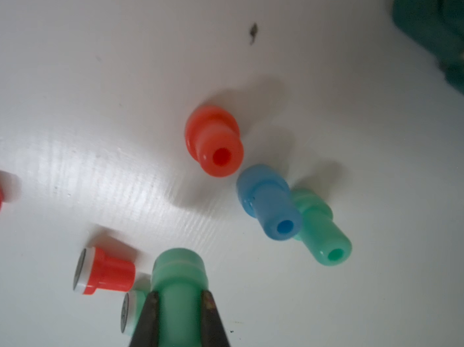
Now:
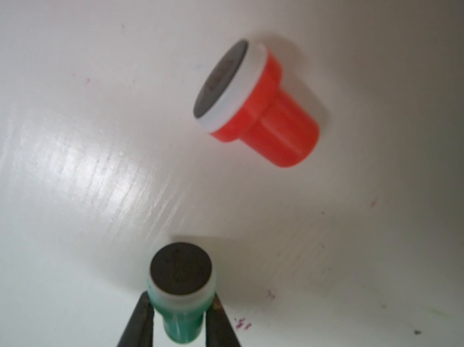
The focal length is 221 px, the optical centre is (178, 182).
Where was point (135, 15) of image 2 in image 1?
[44, 237]
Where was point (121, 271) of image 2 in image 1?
[72, 331]
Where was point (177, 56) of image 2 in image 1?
[71, 248]
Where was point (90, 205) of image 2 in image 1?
[46, 308]
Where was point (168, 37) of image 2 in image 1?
[64, 242]
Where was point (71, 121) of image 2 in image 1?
[25, 278]
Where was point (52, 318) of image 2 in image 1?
out of view
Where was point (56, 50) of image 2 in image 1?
[8, 253]
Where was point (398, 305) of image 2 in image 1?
[226, 325]
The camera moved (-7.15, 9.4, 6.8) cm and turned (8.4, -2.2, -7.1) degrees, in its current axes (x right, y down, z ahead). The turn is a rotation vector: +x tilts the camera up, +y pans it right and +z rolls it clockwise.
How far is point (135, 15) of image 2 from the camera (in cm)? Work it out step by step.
Same point in image 1: (44, 237)
Lens distortion: small, but non-square pixels can throw off triangulation
Depth ≈ 7.2 cm
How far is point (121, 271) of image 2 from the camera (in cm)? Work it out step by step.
Same point in image 1: (72, 331)
Lens distortion: small, but non-square pixels can throw off triangulation
Depth ≈ 10.4 cm
